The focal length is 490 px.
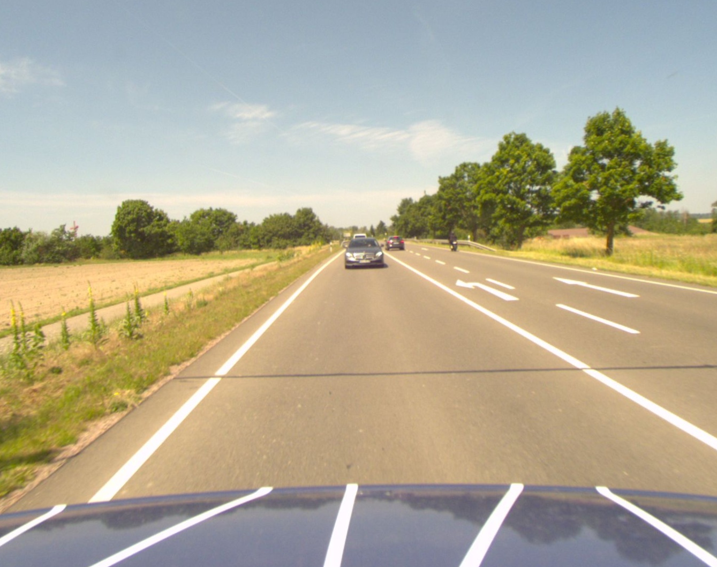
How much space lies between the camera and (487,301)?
11.5 meters

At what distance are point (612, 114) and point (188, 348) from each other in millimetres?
23127

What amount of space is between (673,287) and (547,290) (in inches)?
132

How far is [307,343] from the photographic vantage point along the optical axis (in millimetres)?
7781

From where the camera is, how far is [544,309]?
10147mm

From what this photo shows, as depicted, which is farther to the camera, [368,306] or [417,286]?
[417,286]

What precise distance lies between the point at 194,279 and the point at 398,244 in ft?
62.9

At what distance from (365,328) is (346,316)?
1.35 metres

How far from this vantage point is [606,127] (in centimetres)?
2293

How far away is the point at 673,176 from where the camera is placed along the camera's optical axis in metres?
21.8

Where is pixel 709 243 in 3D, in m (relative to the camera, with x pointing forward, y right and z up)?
(38.42, 27.60, 3.28)

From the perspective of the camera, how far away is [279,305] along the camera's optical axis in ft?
40.0

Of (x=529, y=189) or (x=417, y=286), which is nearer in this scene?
(x=417, y=286)

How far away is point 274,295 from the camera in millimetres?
13645

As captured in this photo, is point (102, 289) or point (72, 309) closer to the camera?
point (72, 309)

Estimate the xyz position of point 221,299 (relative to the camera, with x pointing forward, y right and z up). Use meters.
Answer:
(14.84, -4.14, -0.45)

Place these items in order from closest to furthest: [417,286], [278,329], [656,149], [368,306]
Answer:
[278,329]
[368,306]
[417,286]
[656,149]

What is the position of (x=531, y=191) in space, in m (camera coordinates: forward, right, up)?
(36.33, 13.04, 6.98)

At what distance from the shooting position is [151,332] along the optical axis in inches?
388

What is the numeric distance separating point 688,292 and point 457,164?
45524 mm

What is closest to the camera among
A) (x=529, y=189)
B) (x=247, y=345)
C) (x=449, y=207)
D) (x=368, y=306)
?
(x=247, y=345)

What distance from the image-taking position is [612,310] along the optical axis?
993 centimetres

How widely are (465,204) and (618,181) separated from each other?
111ft
